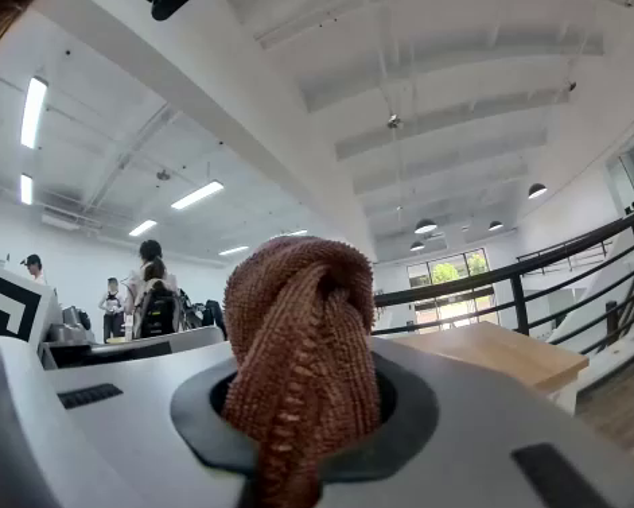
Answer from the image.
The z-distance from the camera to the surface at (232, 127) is 117 cm.
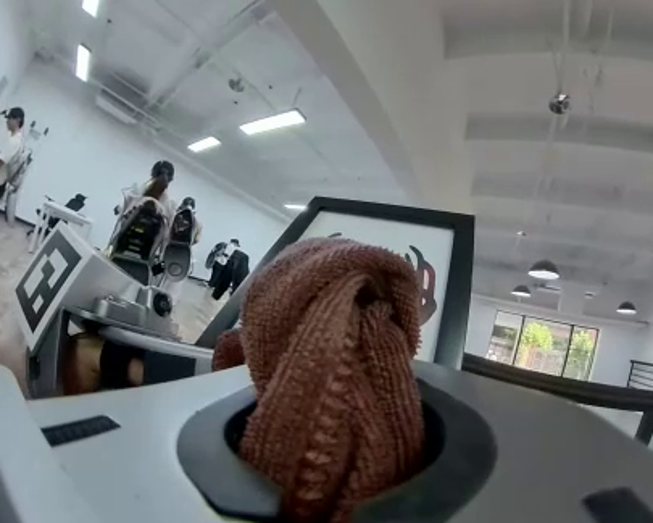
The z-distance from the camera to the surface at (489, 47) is 161 cm.
